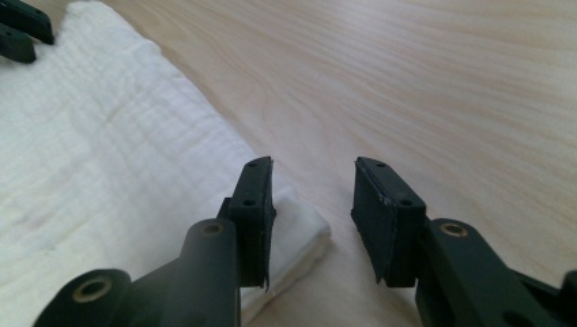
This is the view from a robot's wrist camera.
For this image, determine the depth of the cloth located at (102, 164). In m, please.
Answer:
0.150 metres
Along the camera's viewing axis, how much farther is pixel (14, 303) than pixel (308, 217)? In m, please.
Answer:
0.024 metres
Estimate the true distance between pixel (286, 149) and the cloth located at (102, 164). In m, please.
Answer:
0.094 metres
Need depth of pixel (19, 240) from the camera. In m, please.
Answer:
0.139 metres
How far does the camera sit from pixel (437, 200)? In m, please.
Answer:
0.114 metres
